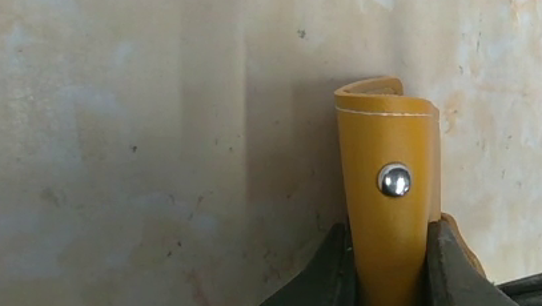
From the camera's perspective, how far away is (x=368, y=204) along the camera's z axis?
0.352 feet

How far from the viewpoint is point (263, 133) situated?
5.45 inches

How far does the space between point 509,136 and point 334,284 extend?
0.510 feet

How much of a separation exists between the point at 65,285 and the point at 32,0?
0.049 meters

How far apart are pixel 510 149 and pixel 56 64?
18.3cm

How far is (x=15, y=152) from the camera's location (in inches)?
4.11

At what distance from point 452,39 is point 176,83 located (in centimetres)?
10.9

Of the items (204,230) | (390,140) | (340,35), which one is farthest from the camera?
(340,35)

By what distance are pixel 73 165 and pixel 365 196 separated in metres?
0.052

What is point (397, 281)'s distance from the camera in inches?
4.24

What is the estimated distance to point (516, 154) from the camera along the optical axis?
0.760 feet

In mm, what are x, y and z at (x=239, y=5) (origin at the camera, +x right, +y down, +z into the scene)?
(-6, -32, 131)

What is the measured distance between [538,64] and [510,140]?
0.136ft

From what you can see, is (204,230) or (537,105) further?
(537,105)

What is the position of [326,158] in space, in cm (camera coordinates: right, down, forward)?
(1.5, 0.2, 15.4)

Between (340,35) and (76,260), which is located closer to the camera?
(76,260)

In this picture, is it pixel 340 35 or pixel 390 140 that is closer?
pixel 390 140

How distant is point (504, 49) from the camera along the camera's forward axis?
21.8cm

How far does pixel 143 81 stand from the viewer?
0.118m

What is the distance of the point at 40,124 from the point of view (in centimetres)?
10.7

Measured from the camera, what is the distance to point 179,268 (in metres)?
0.127

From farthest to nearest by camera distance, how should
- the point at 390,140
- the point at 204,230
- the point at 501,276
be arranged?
the point at 501,276
the point at 204,230
the point at 390,140

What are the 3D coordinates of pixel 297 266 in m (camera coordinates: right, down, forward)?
(0.007, 0.029, 0.150)
